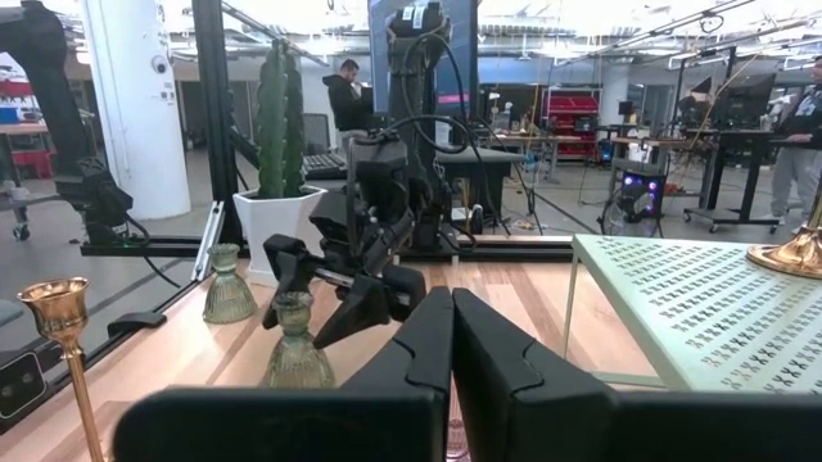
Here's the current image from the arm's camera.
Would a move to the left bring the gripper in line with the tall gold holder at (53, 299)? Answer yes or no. Yes
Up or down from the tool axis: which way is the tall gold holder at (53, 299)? Down
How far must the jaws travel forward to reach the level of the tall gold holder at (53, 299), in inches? Approximately 4.3 inches
